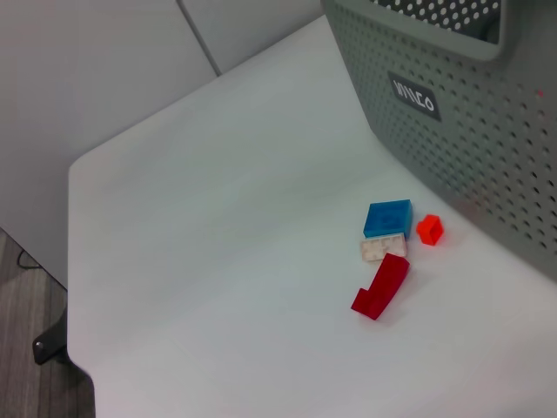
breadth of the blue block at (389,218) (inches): 1.3
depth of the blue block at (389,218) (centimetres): 39.6
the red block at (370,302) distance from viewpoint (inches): 13.8
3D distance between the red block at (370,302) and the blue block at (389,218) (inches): 3.0
